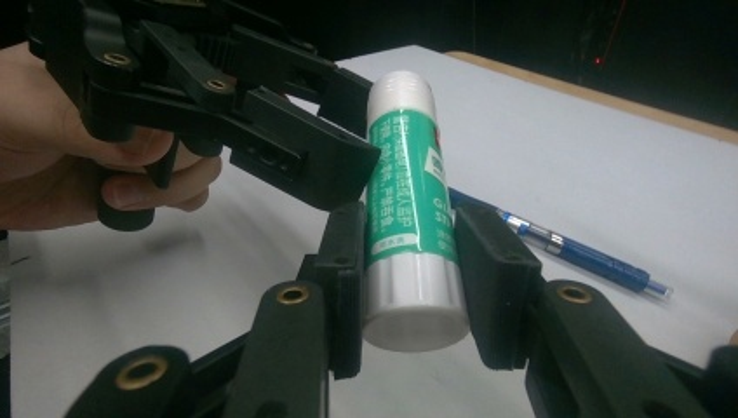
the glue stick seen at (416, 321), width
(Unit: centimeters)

1.9 cm.

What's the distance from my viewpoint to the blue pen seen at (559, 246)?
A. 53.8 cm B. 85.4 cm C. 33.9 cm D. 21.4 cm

D.

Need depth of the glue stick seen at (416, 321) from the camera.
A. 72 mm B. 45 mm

A.

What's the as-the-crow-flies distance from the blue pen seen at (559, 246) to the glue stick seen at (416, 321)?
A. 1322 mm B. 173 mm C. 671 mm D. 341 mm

B.

